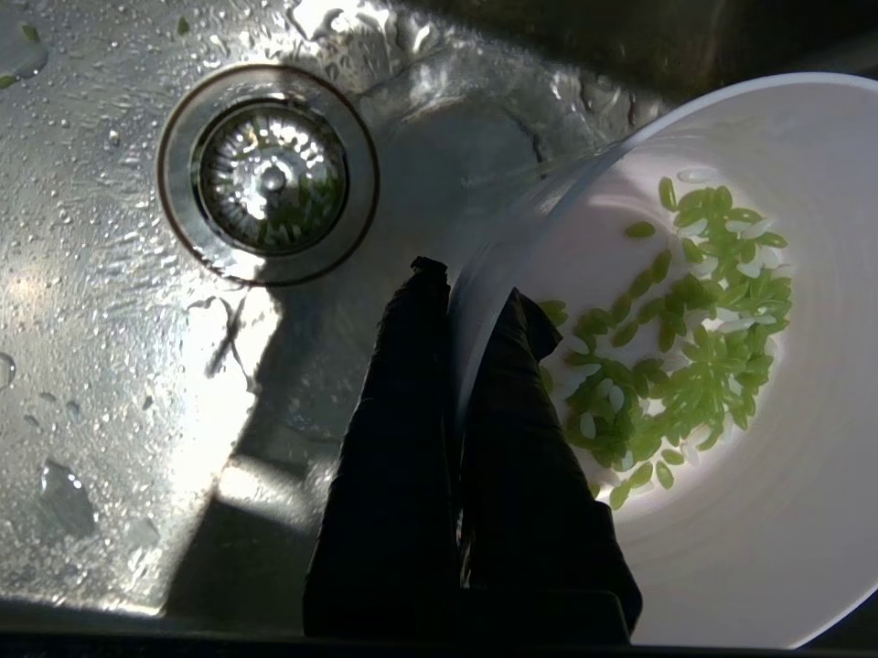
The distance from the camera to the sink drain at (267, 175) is 33.3 centimeters.
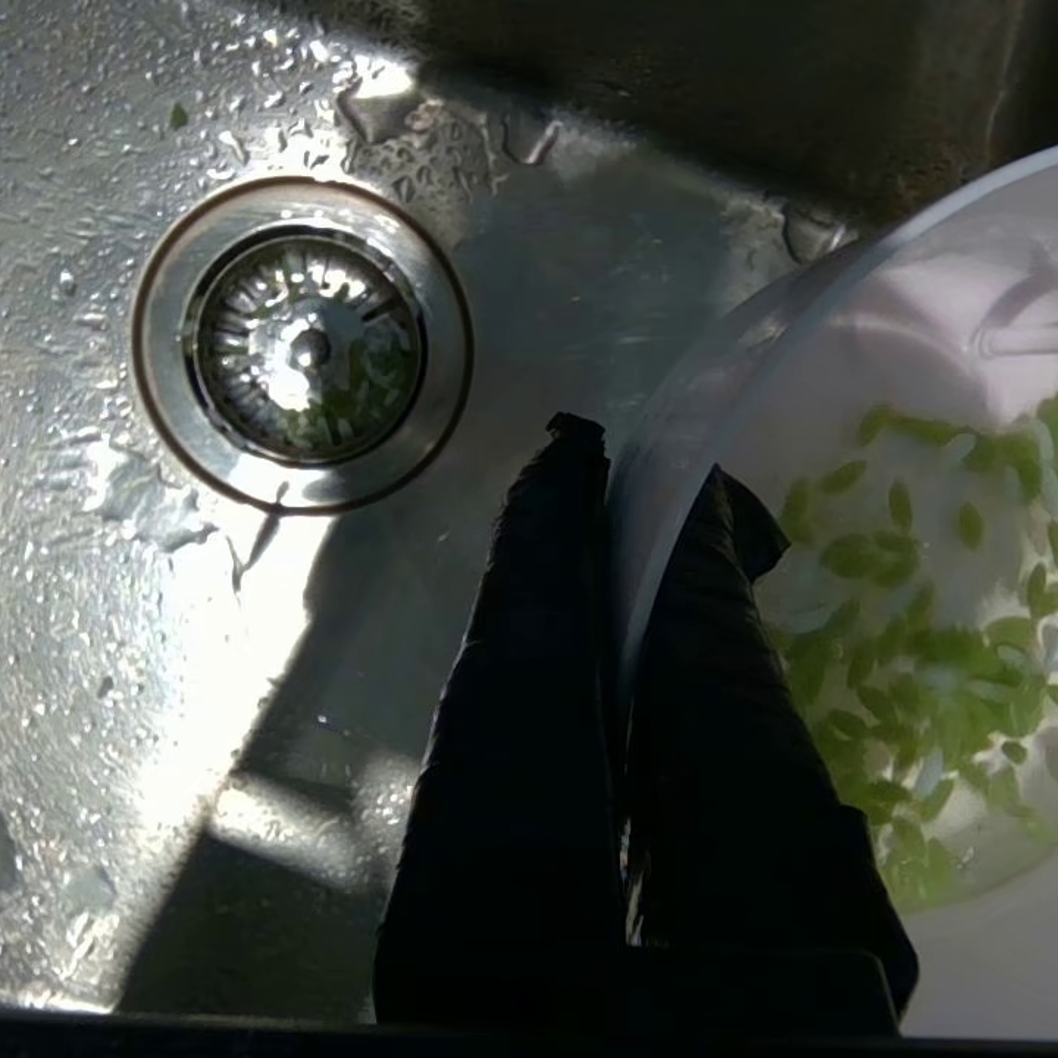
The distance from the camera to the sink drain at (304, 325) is 34.8 centimeters.
